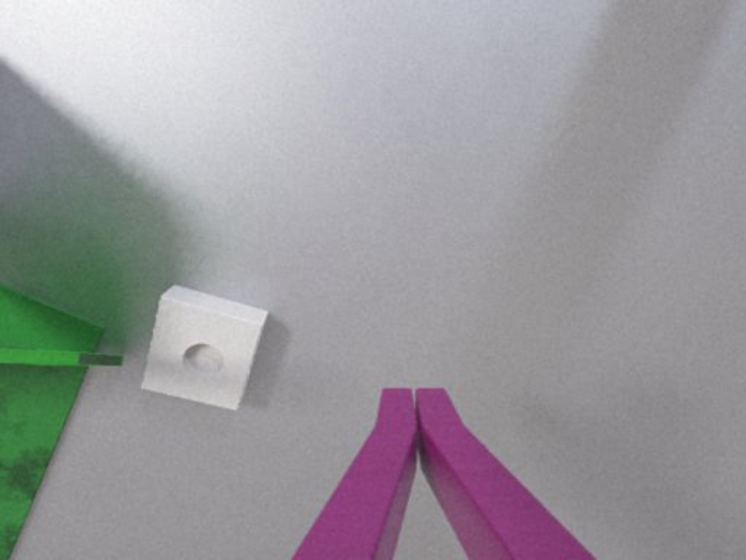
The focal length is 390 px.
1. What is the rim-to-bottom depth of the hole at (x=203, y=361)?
0.7 cm.
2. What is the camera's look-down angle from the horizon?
71 deg.
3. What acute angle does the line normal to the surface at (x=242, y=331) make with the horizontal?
90 deg.
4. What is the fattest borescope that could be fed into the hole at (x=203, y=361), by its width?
2.3 cm.
